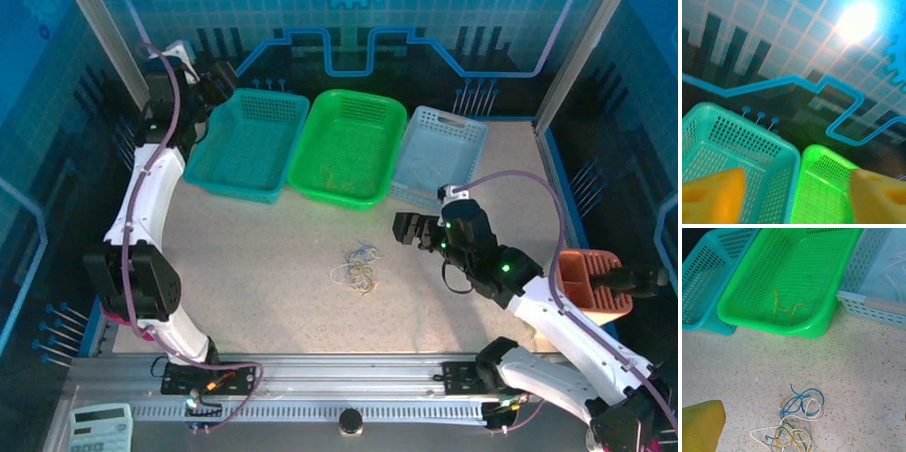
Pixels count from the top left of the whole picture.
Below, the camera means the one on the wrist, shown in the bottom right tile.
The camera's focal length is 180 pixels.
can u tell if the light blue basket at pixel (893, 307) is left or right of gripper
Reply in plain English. The light blue basket at pixel (893, 307)? right.
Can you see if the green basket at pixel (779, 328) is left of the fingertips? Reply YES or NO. YES
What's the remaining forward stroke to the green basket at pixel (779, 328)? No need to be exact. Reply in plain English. 20 cm more.
